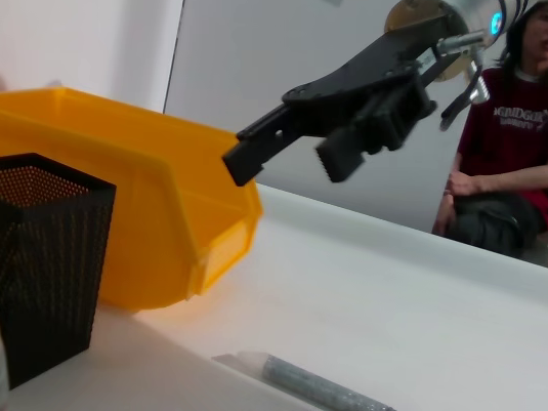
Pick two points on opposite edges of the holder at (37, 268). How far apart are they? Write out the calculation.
Actual size ~ 13.4 cm
Edges: (11, 388), (52, 160)
Apparent size = sqrt((52 - 11)**2 + (388 - 160)**2) = 232 px
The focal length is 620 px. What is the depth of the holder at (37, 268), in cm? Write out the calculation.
Distance = focal length * actual size / apparent size = 620 * 13.4 / 232 = 35.8 cm
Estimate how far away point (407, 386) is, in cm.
42.6
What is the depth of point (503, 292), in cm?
63.4
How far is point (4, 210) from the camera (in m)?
0.312
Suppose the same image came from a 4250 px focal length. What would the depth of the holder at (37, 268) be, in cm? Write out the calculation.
Distance = focal length * actual size / apparent size = 4250 * 13.4 / 232 = 245.5 cm
